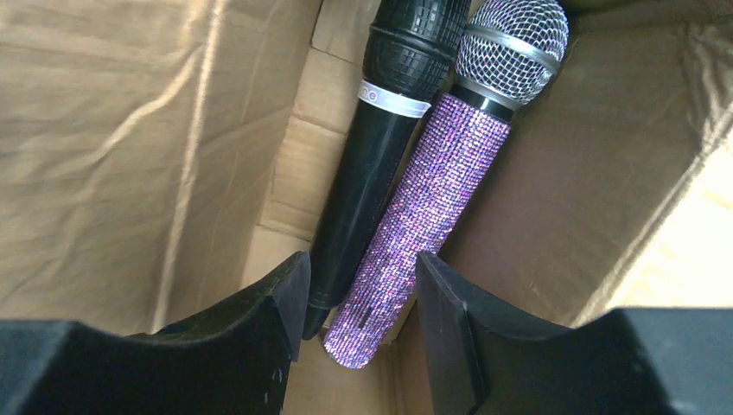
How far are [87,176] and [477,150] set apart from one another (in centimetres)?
15.6

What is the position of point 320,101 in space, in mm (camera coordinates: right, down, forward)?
(-28, -66, 224)

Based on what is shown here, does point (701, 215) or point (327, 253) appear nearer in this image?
point (701, 215)

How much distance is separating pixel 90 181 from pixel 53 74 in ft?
0.08

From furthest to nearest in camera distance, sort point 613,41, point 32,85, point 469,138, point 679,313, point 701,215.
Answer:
1. point 469,138
2. point 613,41
3. point 701,215
4. point 32,85
5. point 679,313

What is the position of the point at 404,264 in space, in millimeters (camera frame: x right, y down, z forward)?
(22, 31, 217)

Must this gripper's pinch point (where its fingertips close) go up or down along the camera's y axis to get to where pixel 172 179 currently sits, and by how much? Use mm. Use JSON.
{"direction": "up", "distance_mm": 28}

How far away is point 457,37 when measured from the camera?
0.550 ft

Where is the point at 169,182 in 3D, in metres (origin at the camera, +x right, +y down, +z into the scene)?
(-0.063, -0.009, 0.118)

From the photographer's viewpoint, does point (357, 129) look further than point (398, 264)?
No

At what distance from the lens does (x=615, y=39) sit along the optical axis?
0.14 meters

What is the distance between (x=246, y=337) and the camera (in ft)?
0.25

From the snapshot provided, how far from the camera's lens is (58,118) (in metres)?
0.07

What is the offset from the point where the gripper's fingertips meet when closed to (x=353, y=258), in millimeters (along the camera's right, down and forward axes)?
(0, 10, 73)

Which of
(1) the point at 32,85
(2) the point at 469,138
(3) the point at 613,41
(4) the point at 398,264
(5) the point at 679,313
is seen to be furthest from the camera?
(4) the point at 398,264

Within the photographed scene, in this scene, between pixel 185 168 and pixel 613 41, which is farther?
pixel 613 41

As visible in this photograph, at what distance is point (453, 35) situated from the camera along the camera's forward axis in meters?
0.17

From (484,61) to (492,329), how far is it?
0.14 m

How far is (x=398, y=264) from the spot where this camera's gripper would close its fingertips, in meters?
0.07

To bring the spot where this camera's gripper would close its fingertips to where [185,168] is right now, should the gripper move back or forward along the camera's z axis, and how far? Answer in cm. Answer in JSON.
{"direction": "back", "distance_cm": 2.5}

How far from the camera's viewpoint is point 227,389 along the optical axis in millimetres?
65

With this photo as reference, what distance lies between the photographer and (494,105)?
0.575 feet

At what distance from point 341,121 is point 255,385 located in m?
0.17

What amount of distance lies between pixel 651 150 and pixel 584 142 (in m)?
0.03

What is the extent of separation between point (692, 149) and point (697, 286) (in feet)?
0.14

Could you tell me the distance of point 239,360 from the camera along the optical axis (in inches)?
2.79

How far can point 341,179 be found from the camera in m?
0.20
